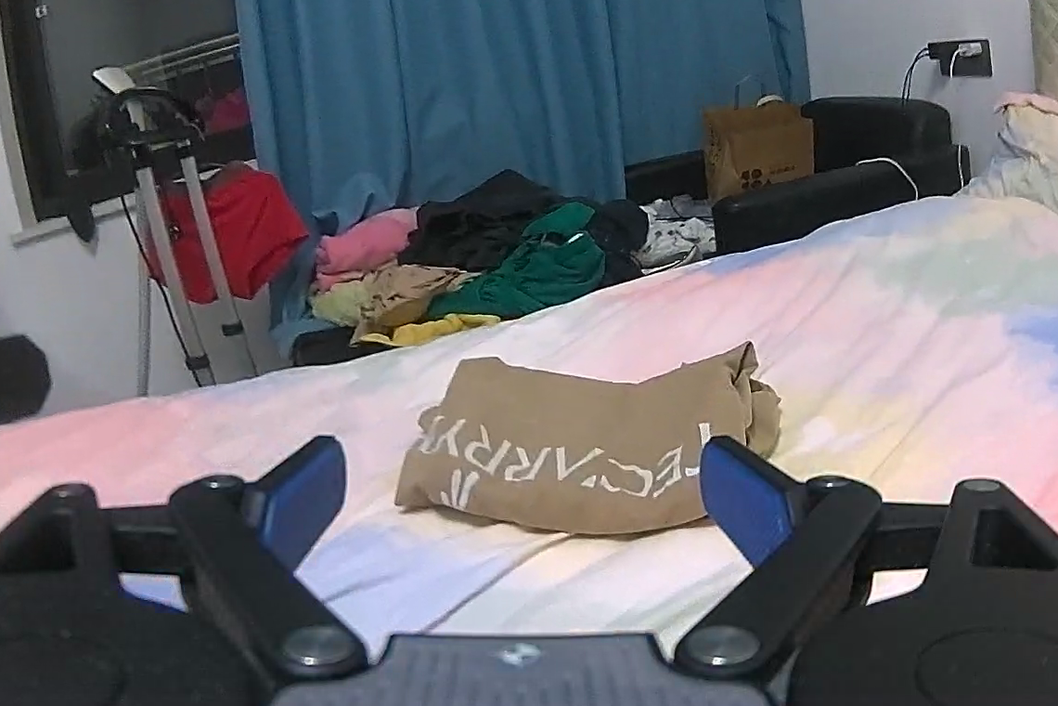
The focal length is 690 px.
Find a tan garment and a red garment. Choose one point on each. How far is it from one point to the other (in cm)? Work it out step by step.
Tan garment: pixel (519, 446), depth ≈ 50.6 cm
Red garment: pixel (256, 224), depth ≈ 143.6 cm
Difference across the image ≈ 63.6 cm
Depth difference = 143.6 - 50.6 = 93.0 cm
Distance = sqrt(difference across the image^2 + depth difference^2) = sqrt(63.6^2 + 93.0^2) = 112.7 cm
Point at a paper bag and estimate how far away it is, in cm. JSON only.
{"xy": [751, 144], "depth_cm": 166.6}
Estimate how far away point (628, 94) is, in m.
1.85
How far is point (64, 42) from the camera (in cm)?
165.8
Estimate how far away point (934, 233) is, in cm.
80.5
